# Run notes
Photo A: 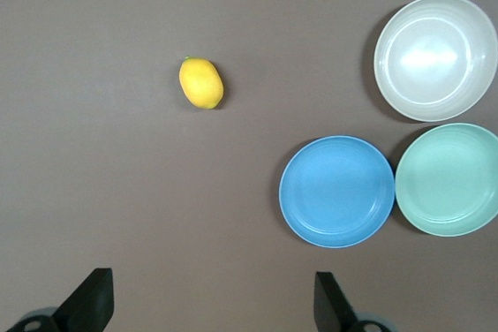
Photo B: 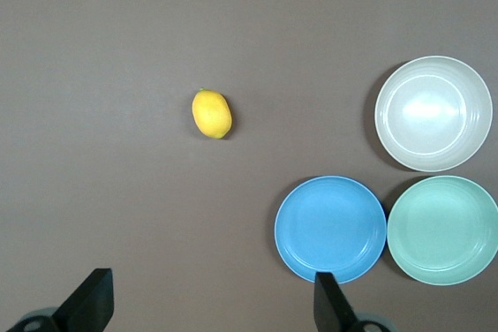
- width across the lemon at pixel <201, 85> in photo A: 62mm
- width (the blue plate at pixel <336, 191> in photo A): 200mm
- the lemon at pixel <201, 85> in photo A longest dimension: 87mm
